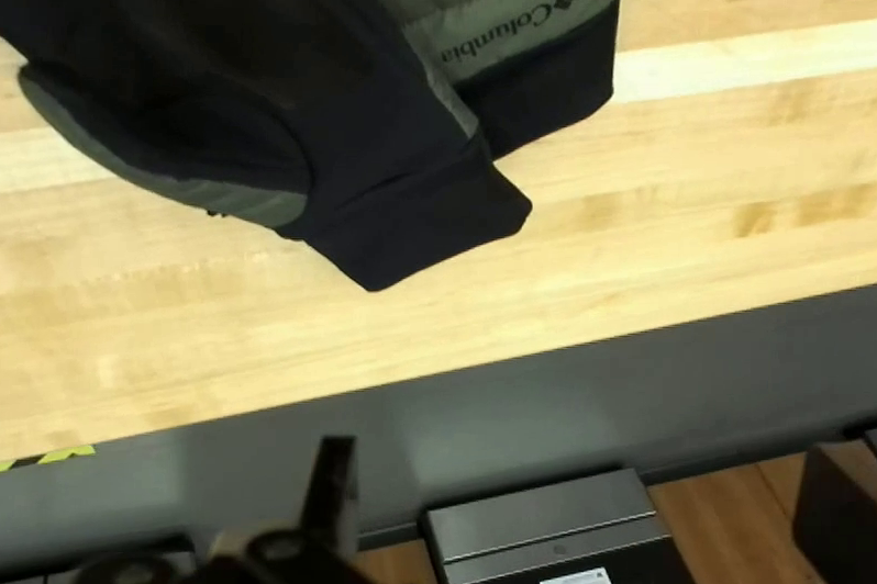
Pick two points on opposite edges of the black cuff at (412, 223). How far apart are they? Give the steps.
True size ≈ 8.6 cm
Edge pixels: (332, 261), (506, 180)
Size in the image = √((506 − 332)² + (261 − 180)²) = 192 px
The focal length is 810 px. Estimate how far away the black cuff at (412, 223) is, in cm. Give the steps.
Depth = focal length × true size / size in the image = 810 × 8.6 / 192 = 36.3 cm
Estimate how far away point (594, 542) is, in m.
2.732
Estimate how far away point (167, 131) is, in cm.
26.8
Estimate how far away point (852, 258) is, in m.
0.536
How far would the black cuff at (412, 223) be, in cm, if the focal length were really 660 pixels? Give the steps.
Depth = focal length × true size / size in the image = 660 × 8.6 / 192 = 29.6 cm
